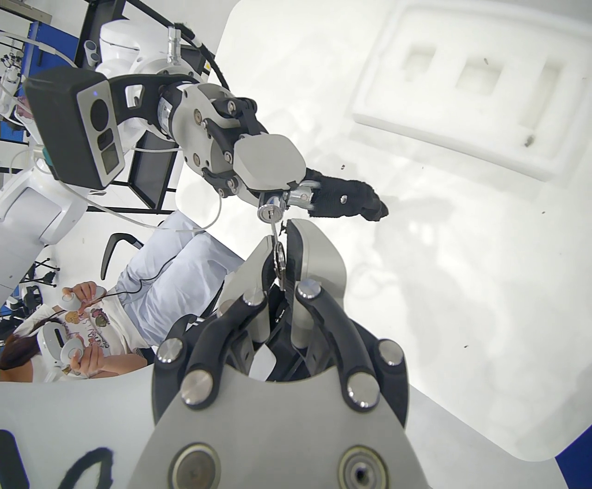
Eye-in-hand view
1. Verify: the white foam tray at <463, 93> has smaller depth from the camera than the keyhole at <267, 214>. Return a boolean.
false
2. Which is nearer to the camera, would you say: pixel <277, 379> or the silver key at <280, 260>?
the silver key at <280, 260>
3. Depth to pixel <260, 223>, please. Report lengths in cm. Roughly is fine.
about 53 cm
